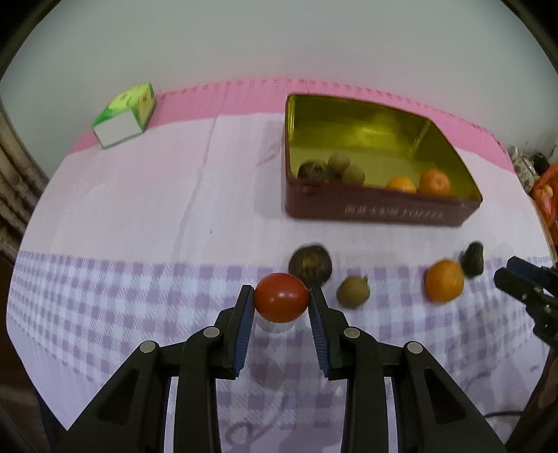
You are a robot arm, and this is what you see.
Input: does the spot at <230, 217> exceed 0.1 m in distance from the camera
(yes/no)
Output: yes
Input: Where in the image do you see a dark round fruit, and how far from the camera (in meters)? If it isn't there, say "NOT_FOUND".
Output: <310, 267>, 0.16 m
Input: What is the distance between the camera and the green-and-white carton? A rough figure will do. If it isn't there, say "NOT_FOUND".
Output: 0.25 m
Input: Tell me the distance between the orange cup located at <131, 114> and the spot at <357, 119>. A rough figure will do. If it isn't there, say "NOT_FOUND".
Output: NOT_FOUND
